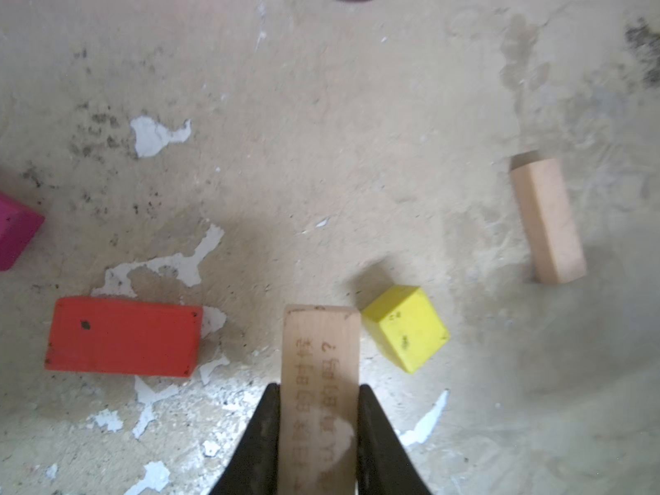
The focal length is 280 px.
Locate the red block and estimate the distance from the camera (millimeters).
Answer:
[122,336], 122 millimeters

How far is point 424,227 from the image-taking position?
17.9 cm

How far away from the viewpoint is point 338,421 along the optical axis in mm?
82

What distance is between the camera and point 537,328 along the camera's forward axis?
193mm

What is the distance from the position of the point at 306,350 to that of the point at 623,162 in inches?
11.29

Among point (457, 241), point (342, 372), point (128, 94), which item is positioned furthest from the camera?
point (457, 241)

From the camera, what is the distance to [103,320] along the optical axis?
121mm

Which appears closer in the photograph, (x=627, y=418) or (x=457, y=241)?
(x=457, y=241)

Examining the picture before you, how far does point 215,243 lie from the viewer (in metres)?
0.149

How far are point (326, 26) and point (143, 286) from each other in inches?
7.10

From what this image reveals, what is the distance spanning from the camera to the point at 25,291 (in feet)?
0.415

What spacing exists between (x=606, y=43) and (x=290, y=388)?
33.6 cm

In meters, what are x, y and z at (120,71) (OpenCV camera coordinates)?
(-0.114, -0.089, 0.144)

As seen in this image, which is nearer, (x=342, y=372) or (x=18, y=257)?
(x=342, y=372)

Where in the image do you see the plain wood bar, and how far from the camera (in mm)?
(319, 342), 86 mm

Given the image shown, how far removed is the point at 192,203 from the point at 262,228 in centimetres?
3.9

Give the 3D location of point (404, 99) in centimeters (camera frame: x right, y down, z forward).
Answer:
(4.8, -9.1, 18.4)

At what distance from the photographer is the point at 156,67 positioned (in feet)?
0.488

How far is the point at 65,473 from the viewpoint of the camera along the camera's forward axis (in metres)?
0.125
